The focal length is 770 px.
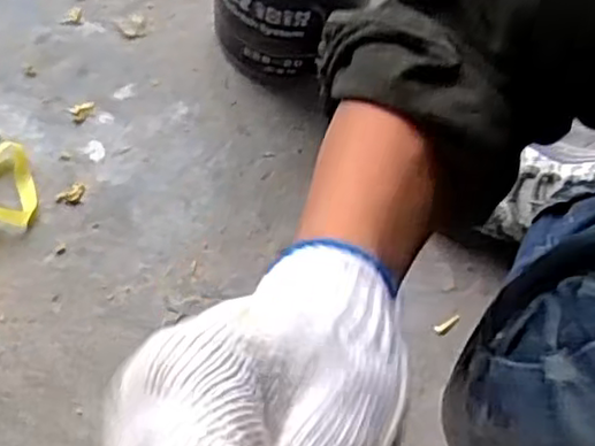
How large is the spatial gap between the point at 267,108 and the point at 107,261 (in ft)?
0.711

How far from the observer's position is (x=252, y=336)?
8.26 inches

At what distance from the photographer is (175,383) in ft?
0.629

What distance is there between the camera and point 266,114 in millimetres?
752

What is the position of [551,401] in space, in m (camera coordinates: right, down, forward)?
(0.097, 0.068, 0.321)

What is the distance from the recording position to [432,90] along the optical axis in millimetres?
336

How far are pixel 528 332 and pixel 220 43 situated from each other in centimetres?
49.1

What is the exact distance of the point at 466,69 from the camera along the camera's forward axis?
1.138 ft

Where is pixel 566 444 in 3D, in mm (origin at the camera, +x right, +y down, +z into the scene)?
(100, 82, 314)

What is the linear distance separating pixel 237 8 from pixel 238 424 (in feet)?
1.828

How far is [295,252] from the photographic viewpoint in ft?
0.901

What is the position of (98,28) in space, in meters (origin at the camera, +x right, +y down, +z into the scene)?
(-0.208, -0.203, 0.773)

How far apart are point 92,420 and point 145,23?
15.70 inches

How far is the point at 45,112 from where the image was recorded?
0.732 m

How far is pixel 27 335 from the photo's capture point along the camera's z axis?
647mm

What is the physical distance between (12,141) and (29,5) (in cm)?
15.9

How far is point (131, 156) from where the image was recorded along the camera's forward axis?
72.3cm
